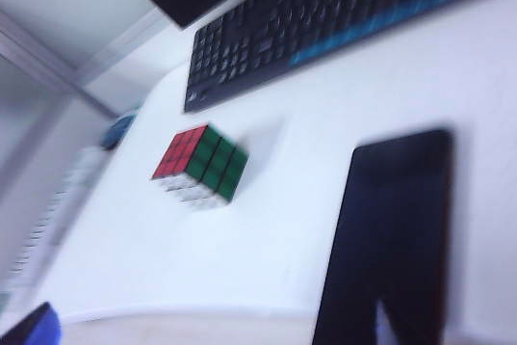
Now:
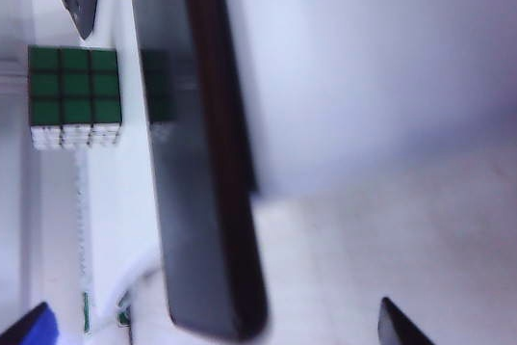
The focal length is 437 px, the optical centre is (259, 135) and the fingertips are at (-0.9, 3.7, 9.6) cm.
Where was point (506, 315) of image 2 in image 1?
out of view
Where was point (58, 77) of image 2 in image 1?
[212, 152]
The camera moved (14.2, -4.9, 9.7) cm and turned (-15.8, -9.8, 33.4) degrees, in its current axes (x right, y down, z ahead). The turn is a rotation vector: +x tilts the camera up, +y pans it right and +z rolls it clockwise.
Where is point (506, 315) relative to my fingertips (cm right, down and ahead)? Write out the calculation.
In image 1: out of view, so can't triangulate
Estimated depth ≈ 10.9 cm
Right of the camera = (x - centre x) × depth / focal length = (506 - 259) × 10.9 / 437 = 6.2 cm
Down from the camera = (y - centre y) × depth / focal length = (315 - 135) × 10.9 / 437 = 4.5 cm
From the fingertips = (right, down, depth) - fingertips = (6.2, 4.5, 10.9) - (-0.9, 3.7, 9.6) = (7.1, 0.8, 1.3) cm
Would closing now pinch that exact spot? no
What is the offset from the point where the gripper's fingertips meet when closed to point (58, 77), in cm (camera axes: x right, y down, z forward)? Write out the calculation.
In image 1: (212, 152)
Lens distortion: small
Corrected for the turn = (212, 152) rotated by (15.8, 9.8, -33.4) degrees = (266, 39)
Disparity in x = 266 - 58 = 208 px
Pixels from centre = 266 - 259 = 7 px
Depth = (focal length × move right - pixels from centre × move ahead) / disparity = (437 × 14.2 - 7 × 9.7) / 208 = (6205.4 - 67.9) / 208 = 6137.5 / 208 = 29.5 cm
Right of the camera = (x - centre x) × depth / focal length = (58 - 259) × 29.5 / 437 = -13.6 cm
Down from the camera = (y - centre y) × depth / focal length = (77 - 135) × 29.5 / 437 = -3.9 cm
From the fingertips = (right, down, depth) - fingertips = (-13.6, -3.9, 29.5) - (-0.9, 3.7, 9.6) = (-12.7, -7.6, 19.9) cm
Would closing now pinch that exact spot? no
